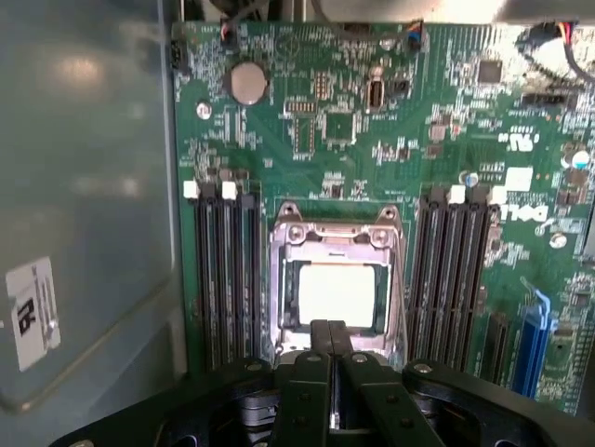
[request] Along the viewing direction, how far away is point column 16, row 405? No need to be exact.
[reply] That's 4 inches.
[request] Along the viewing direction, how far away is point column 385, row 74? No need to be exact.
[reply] That's 7 inches.
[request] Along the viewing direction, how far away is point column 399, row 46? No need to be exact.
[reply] That's 7 inches.
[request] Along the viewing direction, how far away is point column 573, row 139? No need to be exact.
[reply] That's 7 inches.
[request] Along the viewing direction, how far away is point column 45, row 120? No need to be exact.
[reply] That's 4 inches.
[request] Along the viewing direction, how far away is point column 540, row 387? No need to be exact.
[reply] That's 9 inches.
